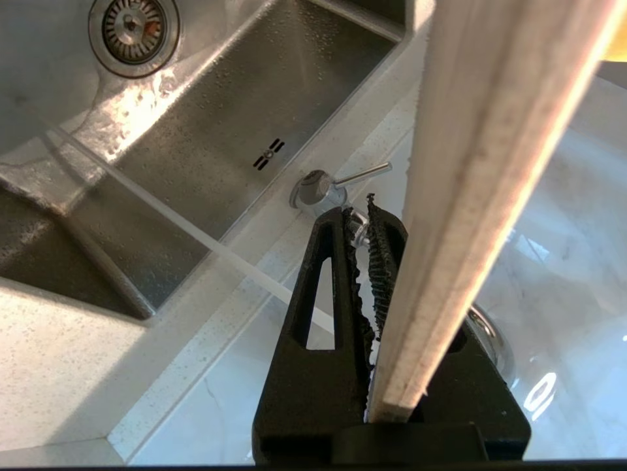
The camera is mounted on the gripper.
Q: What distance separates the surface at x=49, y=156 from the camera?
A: 50.8cm
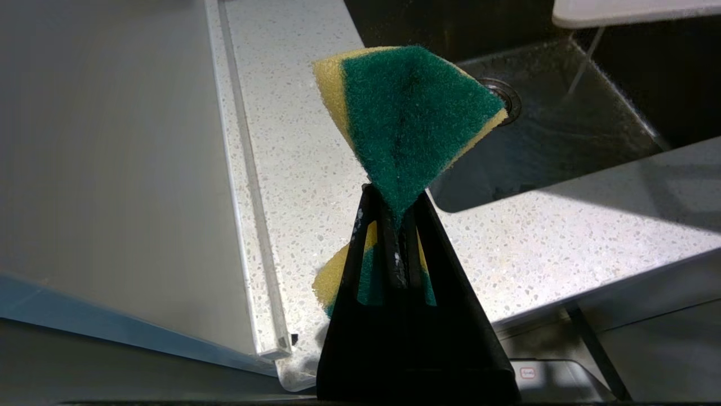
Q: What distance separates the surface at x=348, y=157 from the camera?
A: 30.0cm
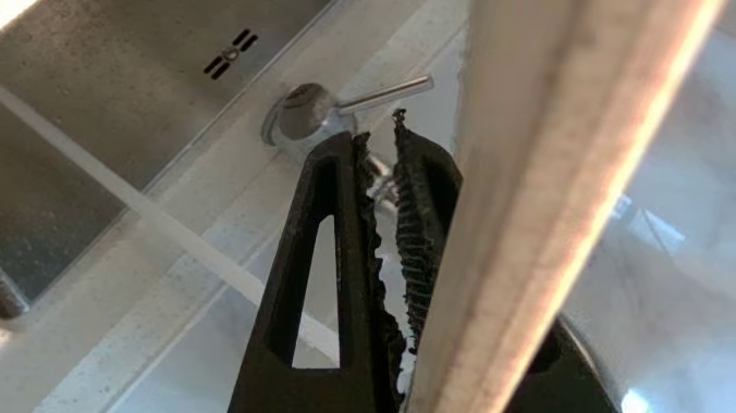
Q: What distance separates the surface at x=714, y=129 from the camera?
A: 60.9cm
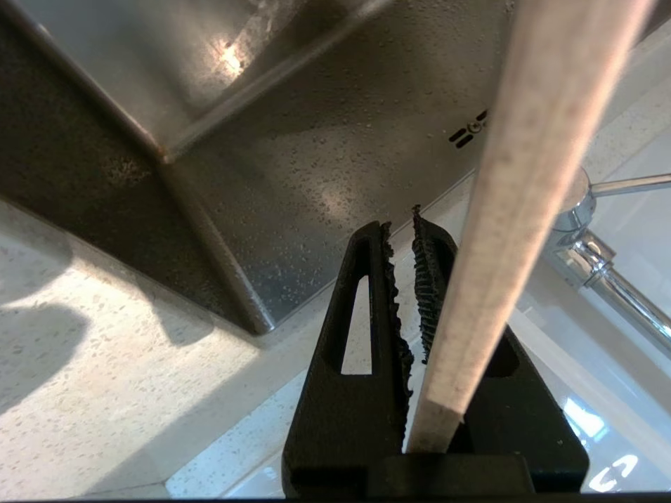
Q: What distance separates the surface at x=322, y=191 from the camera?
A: 39.7cm
